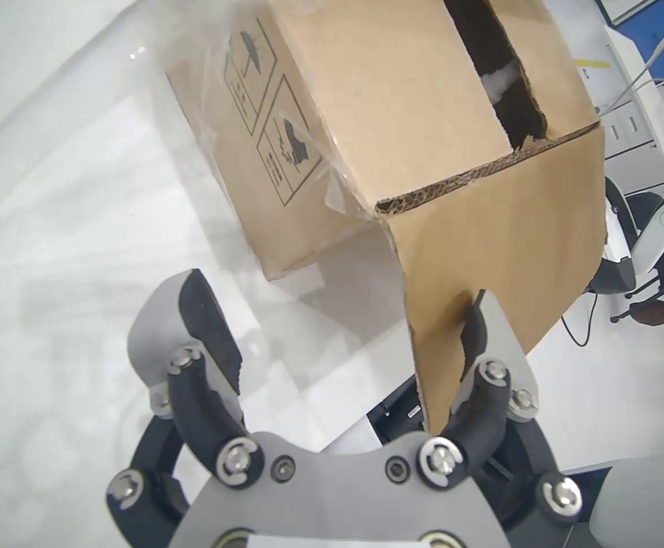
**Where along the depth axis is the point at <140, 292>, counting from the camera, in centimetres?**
approximately 19.5 cm

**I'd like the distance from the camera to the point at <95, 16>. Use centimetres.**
approximately 20.4 cm

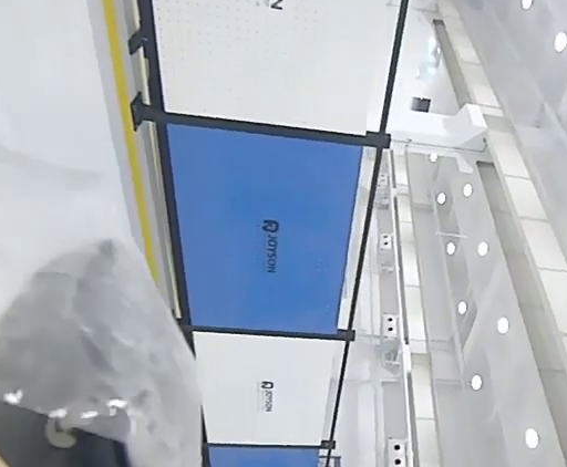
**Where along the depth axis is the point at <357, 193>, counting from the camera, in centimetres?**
approximately 280.6 cm

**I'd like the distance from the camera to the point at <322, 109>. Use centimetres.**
approximately 252.7 cm

